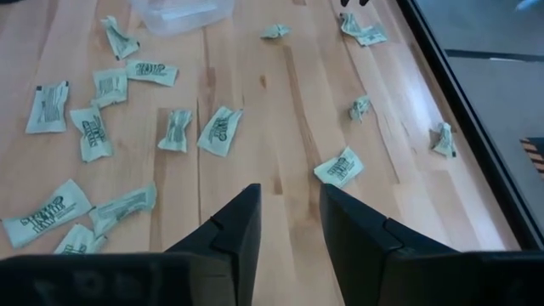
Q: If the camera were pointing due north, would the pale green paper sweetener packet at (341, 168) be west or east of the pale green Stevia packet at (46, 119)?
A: east
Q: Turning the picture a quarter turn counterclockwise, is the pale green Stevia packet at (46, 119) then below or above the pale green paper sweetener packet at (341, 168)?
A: below
